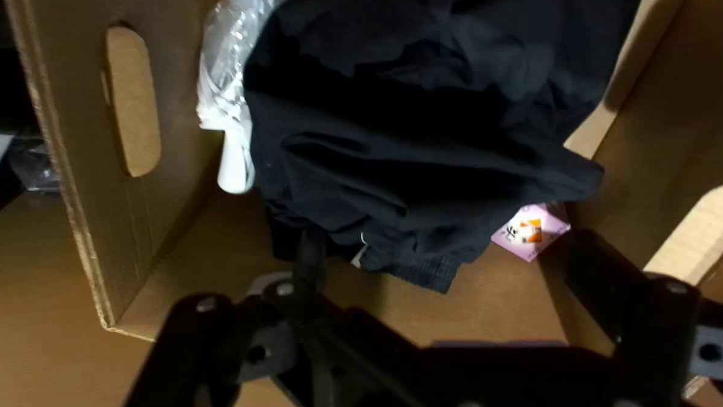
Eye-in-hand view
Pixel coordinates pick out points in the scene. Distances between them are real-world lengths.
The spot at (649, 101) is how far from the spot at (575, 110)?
0.055 m.
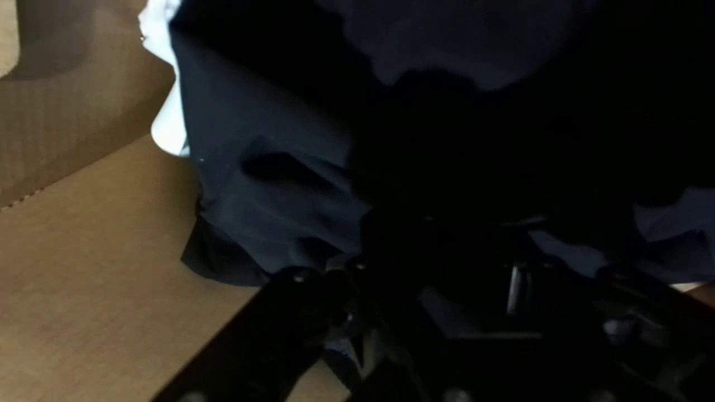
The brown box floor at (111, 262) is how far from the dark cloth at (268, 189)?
0.137 m.
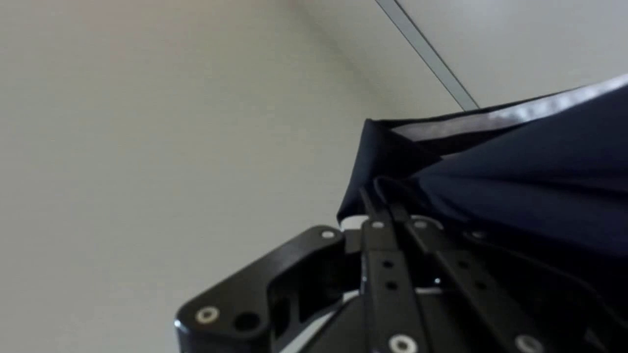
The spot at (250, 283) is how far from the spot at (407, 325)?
0.044 m.
